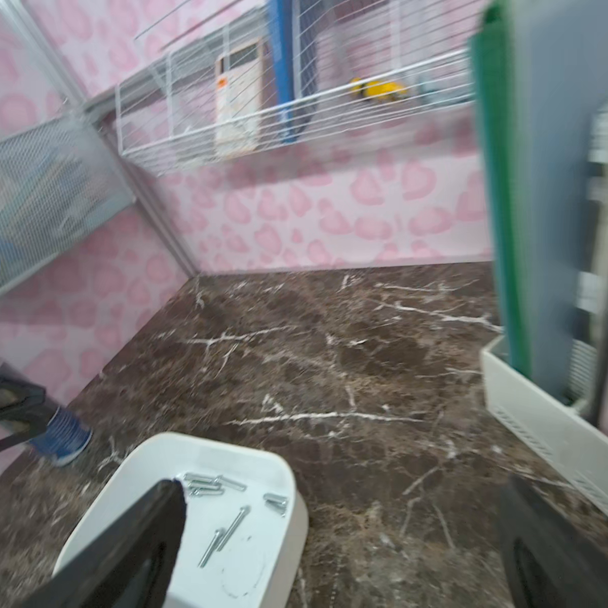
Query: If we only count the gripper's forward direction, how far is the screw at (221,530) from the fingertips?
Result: I'd say 16.6 centimetres.
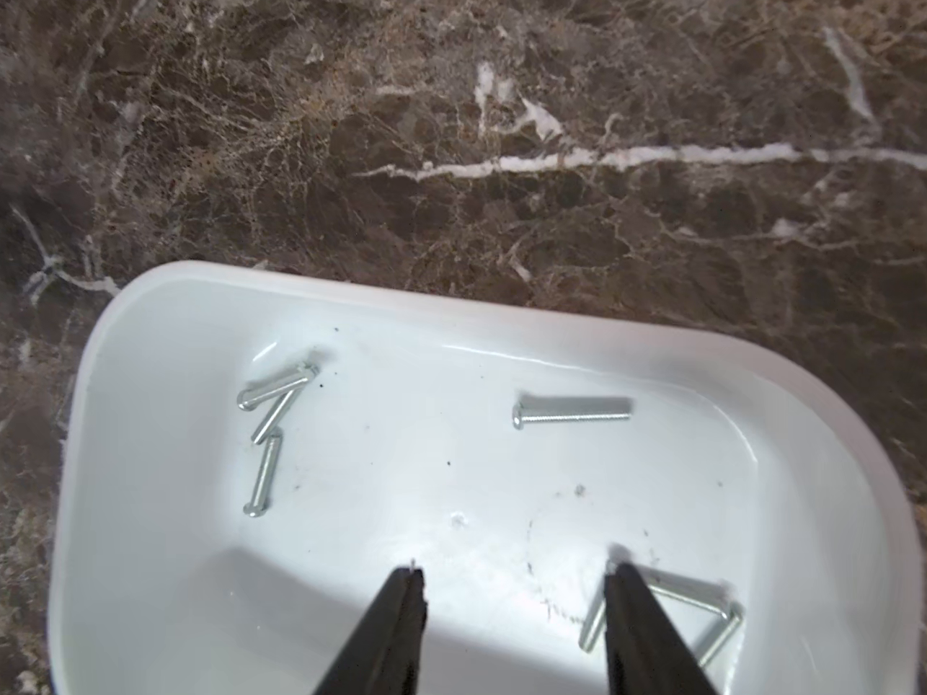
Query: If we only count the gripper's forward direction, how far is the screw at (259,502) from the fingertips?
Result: I'd say 9.5 centimetres.
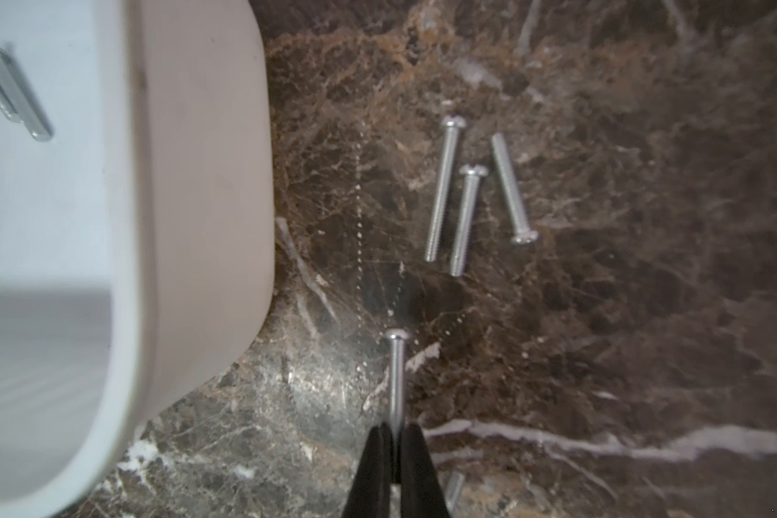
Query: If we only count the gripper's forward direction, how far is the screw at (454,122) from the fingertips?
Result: I'd say 4.0 centimetres.
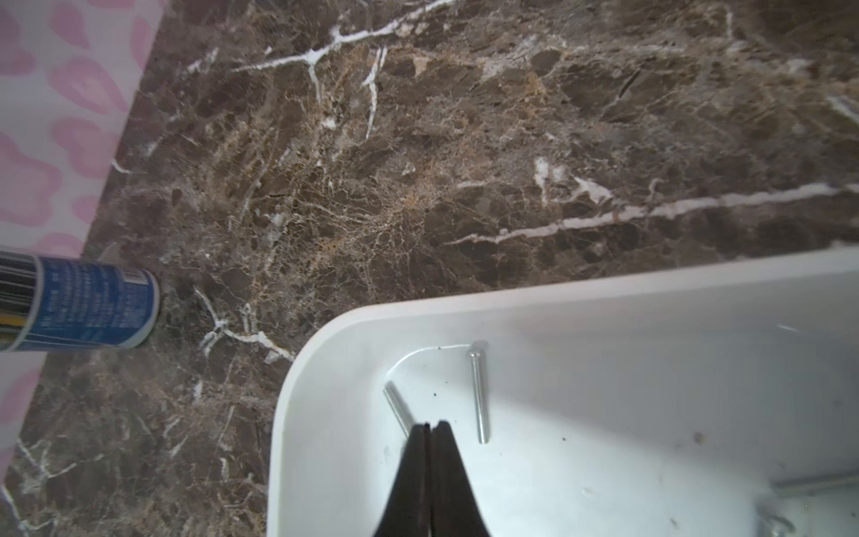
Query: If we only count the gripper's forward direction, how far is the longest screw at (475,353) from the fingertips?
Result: I'd say 6.6 centimetres.
